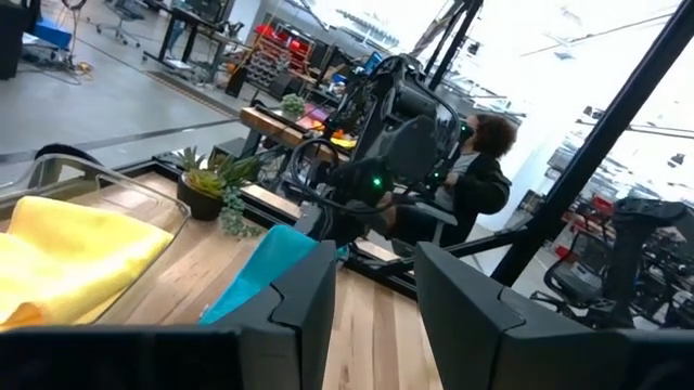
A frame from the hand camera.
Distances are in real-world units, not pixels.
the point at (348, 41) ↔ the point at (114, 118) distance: 10.8 feet.
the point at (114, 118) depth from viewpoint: 10.3 feet.
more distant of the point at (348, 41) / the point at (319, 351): The point at (348, 41).
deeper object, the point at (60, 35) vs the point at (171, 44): The point at (171, 44).
